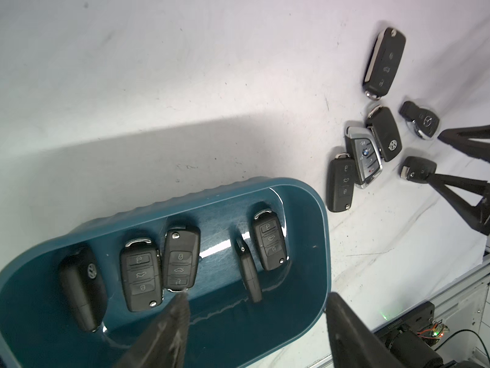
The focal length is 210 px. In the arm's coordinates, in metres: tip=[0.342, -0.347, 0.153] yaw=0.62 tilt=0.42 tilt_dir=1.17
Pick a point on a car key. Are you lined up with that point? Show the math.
Car key: at (138, 254)
Going straight down, the gripper lands at: (206, 206)
Error right in the picture ≈ -0.064 m
Error up in the picture ≈ -0.029 m
Picture right, in the arm's axes = (cos(yaw), sin(yaw)) = (cos(0.62), sin(0.62)) = (0.814, 0.581)
Picture up, in the arm's axes = (-sin(yaw), cos(yaw)) = (-0.581, 0.814)
Move = error right × picture right + error up × picture up = -0.064 × (0.814, 0.581) + (-0.029) × (-0.581, 0.814) = (-0.035, -0.061) m
Target = tip + move = (0.342, -0.347) + (-0.035, -0.061) = (0.307, -0.408) m
Distance to move = √((-0.035)² + (-0.061)²) = 0.070 m
Lined up (within 0.02 m)? 0.070 ≥ 0.02, so no
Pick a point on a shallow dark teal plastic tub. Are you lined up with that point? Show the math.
Shallow dark teal plastic tub: at (239, 330)
Going straight down, the gripper lands at: (206, 206)
Error right in the picture ≈ 0.021 m
Error up in the picture ≈ -0.121 m
Picture right, in the arm's axes = (cos(yaw), sin(yaw)) = (cos(0.62), sin(0.62)) = (0.814, 0.581)
Picture up, in the arm's axes = (-sin(yaw), cos(yaw)) = (-0.581, 0.814)
Move = error right × picture right + error up × picture up = 0.021 × (0.814, 0.581) + (-0.121) × (-0.581, 0.814) = (0.087, -0.086) m
Target = tip + move = (0.342, -0.347) + (0.087, -0.086) = (0.429, -0.433) m
Distance to move = √(0.087² + (-0.086)²) = 0.122 m
Lined up (within 0.02 m)? 0.122 ≥ 0.02, so no
